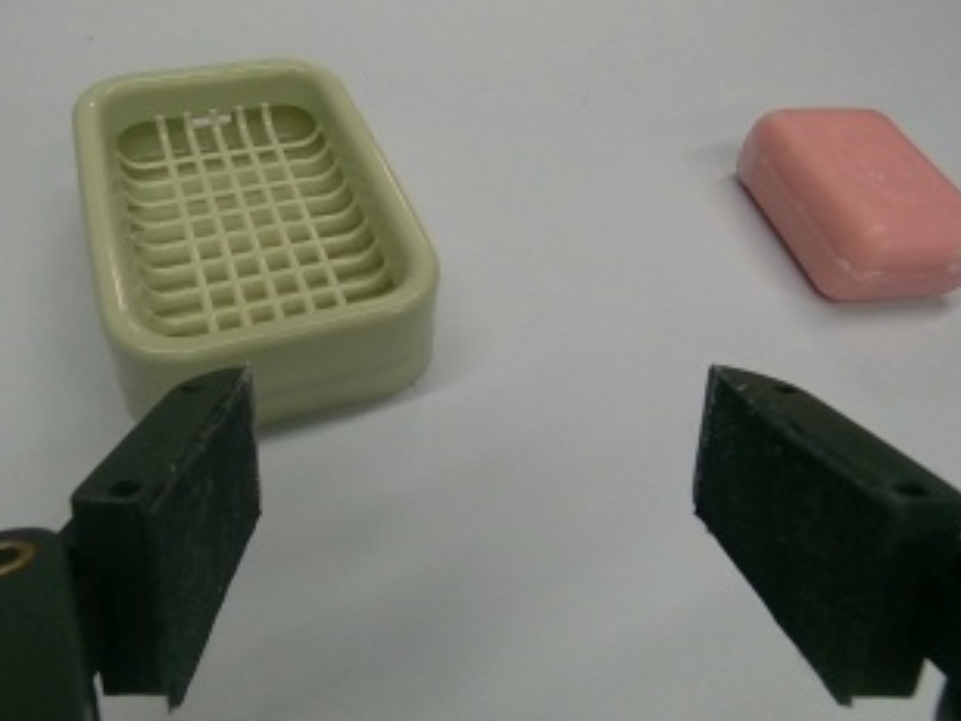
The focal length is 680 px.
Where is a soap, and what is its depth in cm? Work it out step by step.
Pixel: (865, 198)
Edge pixels: (764, 115), (945, 296)
Size in pixels = sqrt((945 - 764)^2 + (296 - 115)^2) = 256 px
Actual size: about 8.6 cm
Distance from the camera = focal length * actual size / size in pixels = 680 * 8.6 / 256 = 22.8 cm
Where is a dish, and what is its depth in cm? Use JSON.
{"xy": [254, 232], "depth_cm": 19.8}
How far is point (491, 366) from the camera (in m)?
0.197
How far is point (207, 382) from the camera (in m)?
0.094
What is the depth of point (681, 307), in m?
0.219
